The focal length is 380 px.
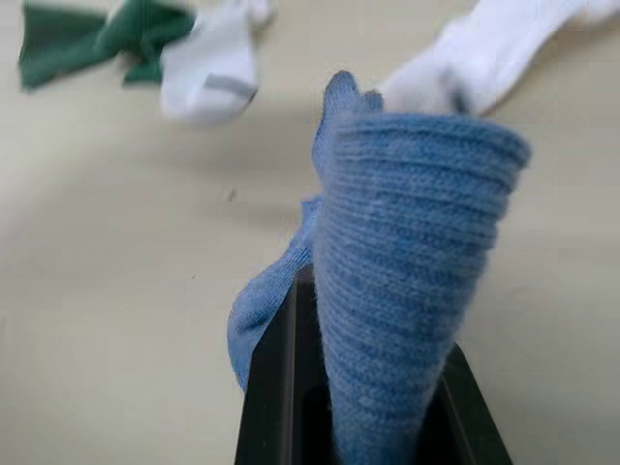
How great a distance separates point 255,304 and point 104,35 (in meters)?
0.358

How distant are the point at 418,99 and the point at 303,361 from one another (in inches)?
7.97

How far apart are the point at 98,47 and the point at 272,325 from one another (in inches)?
16.99

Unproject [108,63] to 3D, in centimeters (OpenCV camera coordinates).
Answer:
(-20.5, -17.0, 38.0)

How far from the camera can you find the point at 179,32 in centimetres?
32.4

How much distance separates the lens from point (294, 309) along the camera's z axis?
6.9 centimetres

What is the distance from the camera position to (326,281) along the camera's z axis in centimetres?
5.8

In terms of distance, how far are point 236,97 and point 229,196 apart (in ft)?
0.324

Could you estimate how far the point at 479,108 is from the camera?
0.692 ft

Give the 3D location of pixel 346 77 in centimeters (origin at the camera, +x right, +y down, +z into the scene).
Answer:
(1.0, -4.3, 10.6)

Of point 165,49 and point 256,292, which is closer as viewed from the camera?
point 256,292

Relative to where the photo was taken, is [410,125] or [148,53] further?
[148,53]

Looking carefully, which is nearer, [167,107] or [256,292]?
[256,292]

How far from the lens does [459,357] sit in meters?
0.067

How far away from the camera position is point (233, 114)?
0.271 m

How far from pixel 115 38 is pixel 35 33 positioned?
11.9cm

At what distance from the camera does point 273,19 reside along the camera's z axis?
348 mm

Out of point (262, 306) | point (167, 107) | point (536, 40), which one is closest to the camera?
point (262, 306)

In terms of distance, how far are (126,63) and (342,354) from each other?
1.332ft

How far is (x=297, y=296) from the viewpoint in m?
0.071

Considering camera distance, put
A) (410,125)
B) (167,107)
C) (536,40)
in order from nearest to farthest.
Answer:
1. (410,125)
2. (536,40)
3. (167,107)

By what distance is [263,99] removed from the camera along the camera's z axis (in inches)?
10.79

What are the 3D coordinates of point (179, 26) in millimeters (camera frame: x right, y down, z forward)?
(-112, -175, 321)
